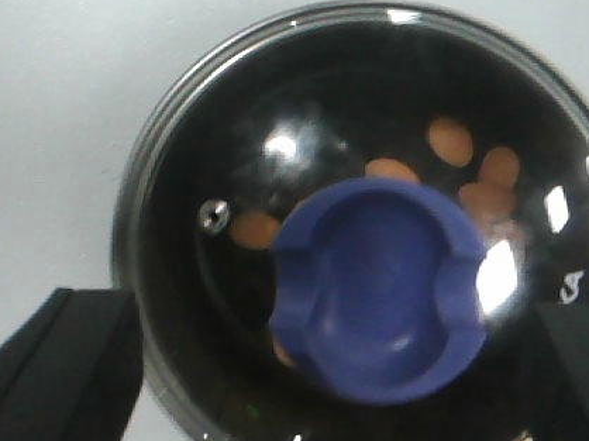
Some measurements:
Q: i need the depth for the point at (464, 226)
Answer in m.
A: Roughly 0.177 m.
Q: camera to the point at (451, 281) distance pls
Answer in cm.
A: Roughly 18.1 cm.
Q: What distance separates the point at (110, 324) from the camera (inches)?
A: Roughly 3.8 in.
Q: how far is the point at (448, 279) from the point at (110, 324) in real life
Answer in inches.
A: Roughly 4.2 in.
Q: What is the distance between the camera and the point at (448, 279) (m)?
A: Roughly 0.182 m.
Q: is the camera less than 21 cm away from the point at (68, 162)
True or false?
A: False.
